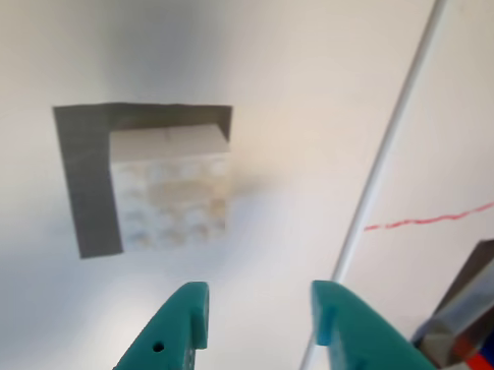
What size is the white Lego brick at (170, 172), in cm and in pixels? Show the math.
Actual span ~ 3.3 cm
Edge pixels: (167, 128), (176, 246)
Span in the image = sqrt((176 - 167)**2 + (246 - 128)**2) = 118 px
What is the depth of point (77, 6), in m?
0.080
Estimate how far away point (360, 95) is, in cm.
11.5
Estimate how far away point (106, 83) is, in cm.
9.1
